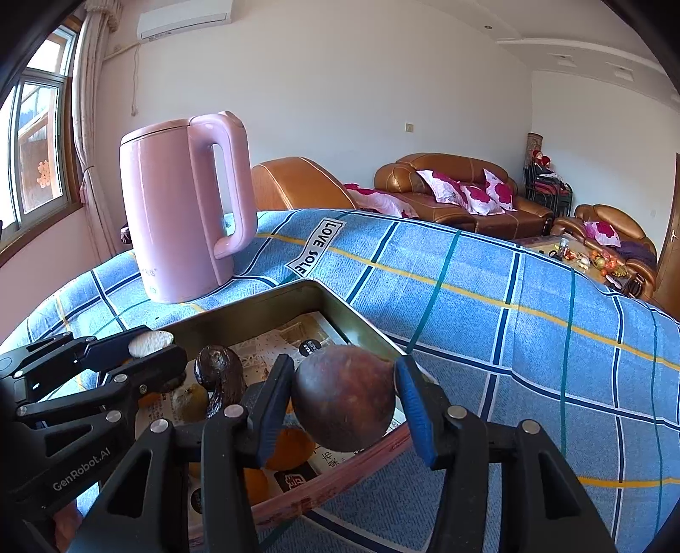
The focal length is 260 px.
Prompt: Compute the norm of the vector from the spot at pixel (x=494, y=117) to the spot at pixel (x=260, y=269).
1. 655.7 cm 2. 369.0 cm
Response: 2

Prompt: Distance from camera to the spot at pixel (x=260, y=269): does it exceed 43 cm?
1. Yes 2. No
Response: 2

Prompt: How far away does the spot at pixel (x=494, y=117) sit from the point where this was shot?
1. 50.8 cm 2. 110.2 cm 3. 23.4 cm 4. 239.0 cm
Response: 4

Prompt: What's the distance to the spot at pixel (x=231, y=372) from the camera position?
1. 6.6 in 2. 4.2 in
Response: 1

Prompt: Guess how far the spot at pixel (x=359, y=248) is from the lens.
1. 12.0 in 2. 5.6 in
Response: 1

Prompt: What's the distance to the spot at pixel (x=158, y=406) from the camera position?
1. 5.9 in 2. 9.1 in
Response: 1

